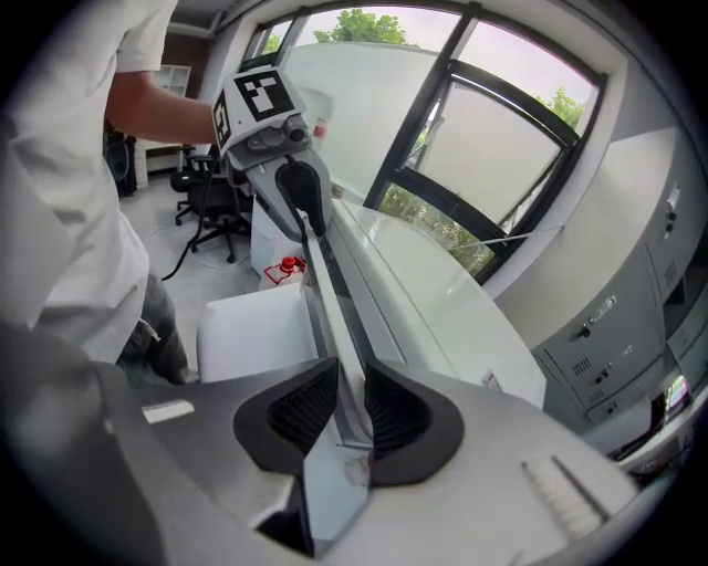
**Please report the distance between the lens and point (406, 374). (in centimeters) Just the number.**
7.5

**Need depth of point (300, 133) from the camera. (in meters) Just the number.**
0.143

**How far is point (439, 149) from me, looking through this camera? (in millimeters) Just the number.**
854

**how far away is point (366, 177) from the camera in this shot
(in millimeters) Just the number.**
1102

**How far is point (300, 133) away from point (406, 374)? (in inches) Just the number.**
9.0

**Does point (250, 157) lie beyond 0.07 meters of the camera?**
yes

